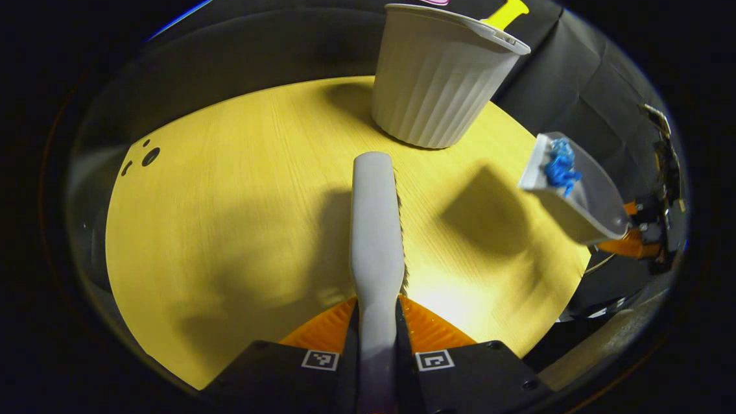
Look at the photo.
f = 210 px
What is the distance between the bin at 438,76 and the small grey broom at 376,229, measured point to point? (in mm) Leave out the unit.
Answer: 195
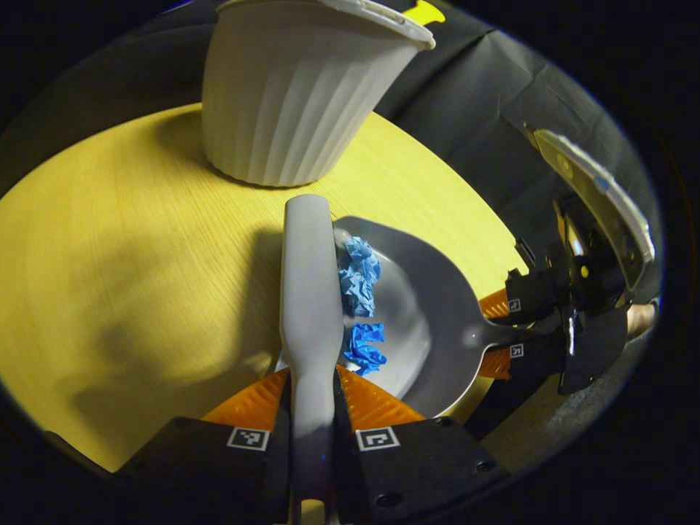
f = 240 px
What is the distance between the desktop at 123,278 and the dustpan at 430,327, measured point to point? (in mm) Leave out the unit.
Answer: 293
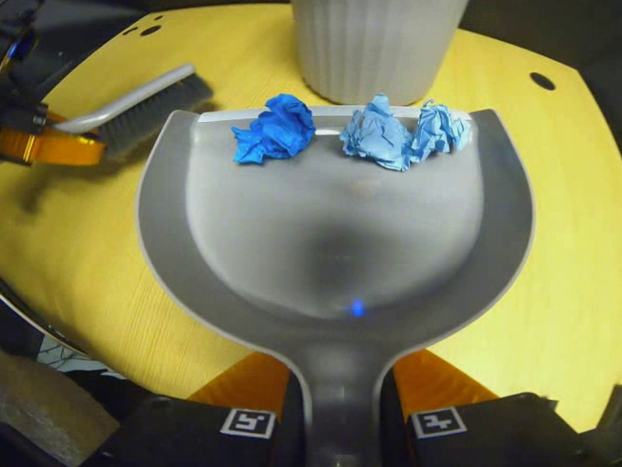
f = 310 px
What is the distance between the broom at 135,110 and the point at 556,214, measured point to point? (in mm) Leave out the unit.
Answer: 383
